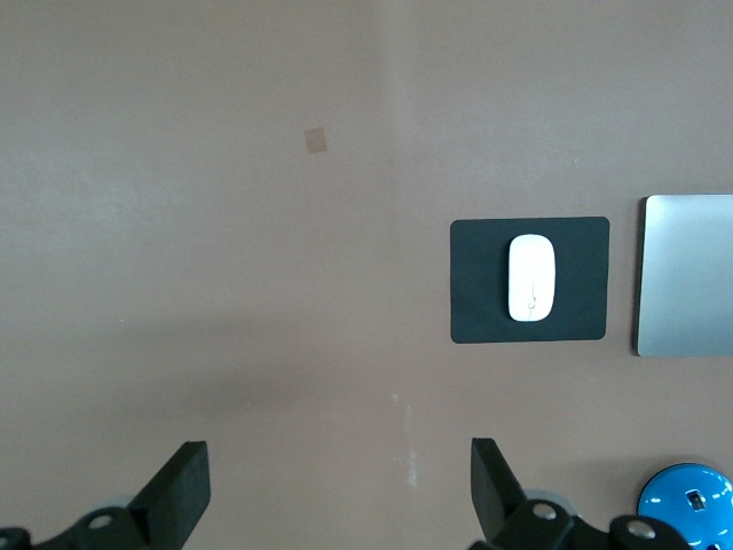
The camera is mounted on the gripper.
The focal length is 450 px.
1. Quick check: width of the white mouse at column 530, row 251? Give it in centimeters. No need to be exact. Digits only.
6
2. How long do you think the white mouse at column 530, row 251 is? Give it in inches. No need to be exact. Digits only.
4
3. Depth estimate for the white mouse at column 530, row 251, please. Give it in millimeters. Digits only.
567
